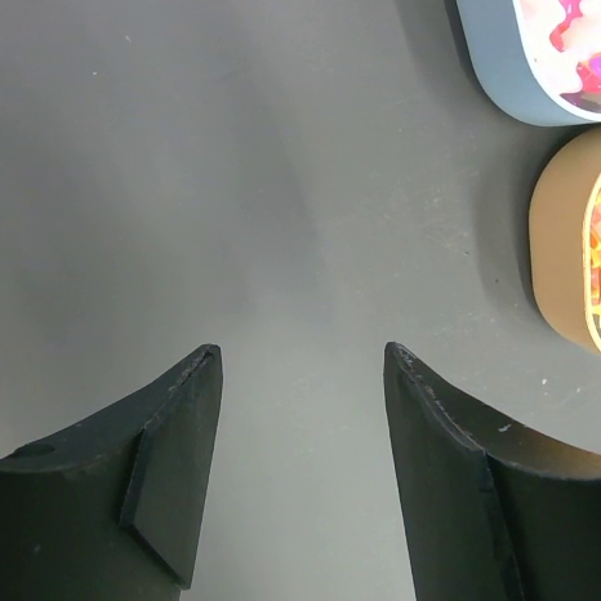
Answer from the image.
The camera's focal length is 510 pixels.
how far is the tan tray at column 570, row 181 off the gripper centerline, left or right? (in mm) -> 104 mm to the right
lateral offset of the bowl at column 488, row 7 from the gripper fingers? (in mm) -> 64 mm to the right
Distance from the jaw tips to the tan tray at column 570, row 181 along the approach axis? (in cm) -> Approximately 7.7 cm
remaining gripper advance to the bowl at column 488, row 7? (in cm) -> Approximately 10.6 cm
